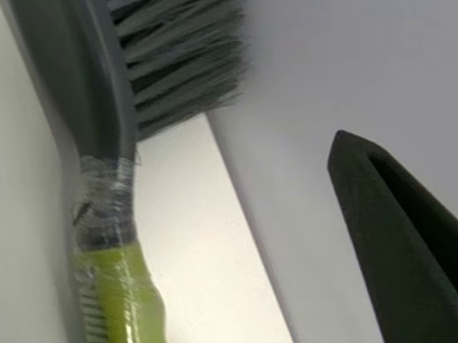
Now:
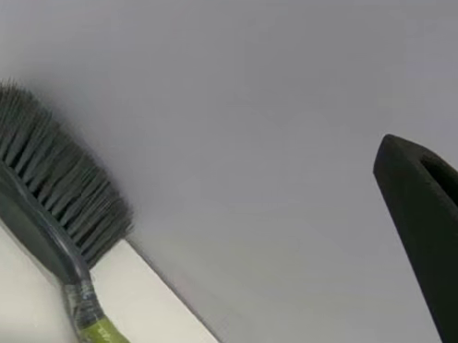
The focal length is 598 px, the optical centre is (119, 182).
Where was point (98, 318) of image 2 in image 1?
[122, 241]
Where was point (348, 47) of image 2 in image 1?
out of view
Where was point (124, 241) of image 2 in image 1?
[204, 116]
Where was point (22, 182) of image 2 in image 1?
out of view
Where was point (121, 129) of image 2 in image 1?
out of view
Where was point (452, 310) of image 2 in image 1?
on the gripper
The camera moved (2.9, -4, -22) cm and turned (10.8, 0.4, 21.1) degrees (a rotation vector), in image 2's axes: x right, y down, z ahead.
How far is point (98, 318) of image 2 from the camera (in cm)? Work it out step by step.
Same point in image 1: (122, 241)
Lens distortion: small
Corrected for the turn = (122, 241) rotated by (-10.8, -0.4, -21.1) degrees = (161, 351)
Shift in x = 161 - 98 = 63 px
Pixels from centre = 161 - 119 = 42 px
Depth = (focal length * move right - pixels from centre * move ahead) / shift = (598 * 2.9 - 42 * (-22)) / 63 = (1734.2 - (-924)) / 63 = 2658.2 / 63 = 42.2 cm
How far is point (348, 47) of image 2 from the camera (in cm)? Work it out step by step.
Same point in image 1: out of view, so can't triangulate
Depth ~ 28.8 cm
